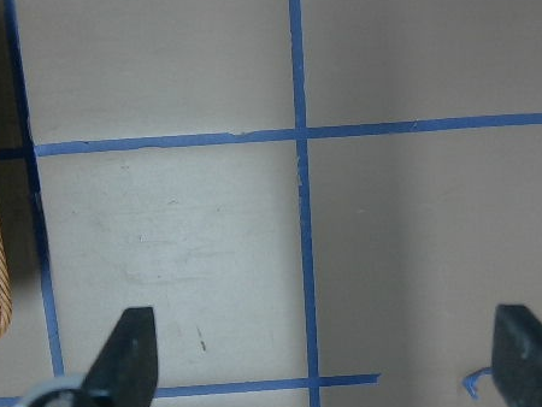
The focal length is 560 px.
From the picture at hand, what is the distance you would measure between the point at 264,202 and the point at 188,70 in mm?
131

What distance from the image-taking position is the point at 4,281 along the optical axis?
0.46 metres

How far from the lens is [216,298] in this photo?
516 millimetres

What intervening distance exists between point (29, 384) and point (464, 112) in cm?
46.6

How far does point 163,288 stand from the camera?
51.5cm

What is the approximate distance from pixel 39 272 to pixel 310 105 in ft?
0.93

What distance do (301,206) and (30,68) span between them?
0.26 metres

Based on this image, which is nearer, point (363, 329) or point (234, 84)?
point (234, 84)

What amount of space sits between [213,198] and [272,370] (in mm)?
171

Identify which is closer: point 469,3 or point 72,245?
point 469,3

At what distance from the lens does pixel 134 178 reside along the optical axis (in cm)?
49.4

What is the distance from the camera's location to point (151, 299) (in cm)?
51.7

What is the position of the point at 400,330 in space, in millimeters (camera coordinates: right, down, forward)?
(120, 117, 524)

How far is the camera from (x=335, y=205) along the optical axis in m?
0.50

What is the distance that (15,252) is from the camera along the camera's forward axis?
50.7 cm

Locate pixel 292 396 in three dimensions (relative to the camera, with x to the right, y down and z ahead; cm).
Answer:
(2.0, 18.1, 53.6)

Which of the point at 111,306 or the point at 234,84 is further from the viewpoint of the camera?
the point at 111,306

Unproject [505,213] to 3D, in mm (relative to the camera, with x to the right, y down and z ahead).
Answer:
(210, 9, 502)

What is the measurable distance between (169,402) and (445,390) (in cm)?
26.0

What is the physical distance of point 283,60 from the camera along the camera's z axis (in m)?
0.47

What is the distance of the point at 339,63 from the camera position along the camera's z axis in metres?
0.47
